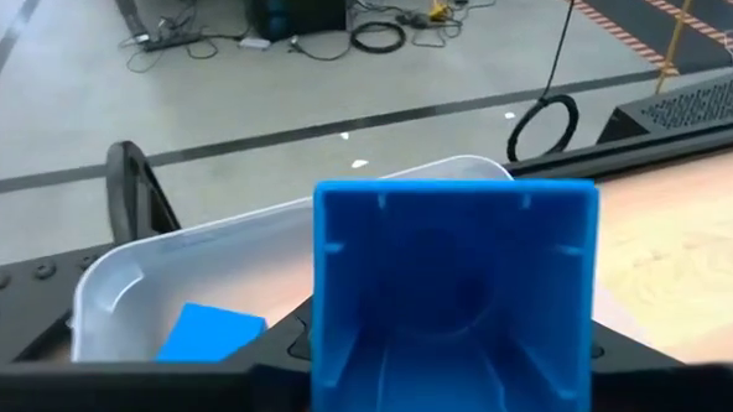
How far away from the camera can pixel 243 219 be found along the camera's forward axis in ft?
0.564

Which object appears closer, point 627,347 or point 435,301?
point 627,347

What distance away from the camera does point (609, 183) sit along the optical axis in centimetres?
27.9

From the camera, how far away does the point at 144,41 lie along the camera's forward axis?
2.101m

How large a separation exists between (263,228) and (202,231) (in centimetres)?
2.5

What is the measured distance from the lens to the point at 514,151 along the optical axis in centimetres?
141.9

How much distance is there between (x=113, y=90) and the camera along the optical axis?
6.055 ft

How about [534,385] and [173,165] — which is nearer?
[534,385]

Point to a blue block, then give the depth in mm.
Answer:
[457,298], 100 mm

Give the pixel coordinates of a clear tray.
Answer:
(141, 269)

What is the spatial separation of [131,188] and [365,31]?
2.200m

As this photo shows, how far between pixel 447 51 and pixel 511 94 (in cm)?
45.2

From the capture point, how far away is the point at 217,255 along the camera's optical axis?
180 mm

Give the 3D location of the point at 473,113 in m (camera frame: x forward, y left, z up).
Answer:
(1.746, -0.468, 0.404)

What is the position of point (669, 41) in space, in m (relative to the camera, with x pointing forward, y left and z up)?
(2.178, -1.686, 0.917)

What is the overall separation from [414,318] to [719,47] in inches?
115.52

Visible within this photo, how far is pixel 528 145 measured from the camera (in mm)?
1548

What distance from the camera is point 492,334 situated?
0.288ft

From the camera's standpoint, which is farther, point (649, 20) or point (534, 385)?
point (649, 20)
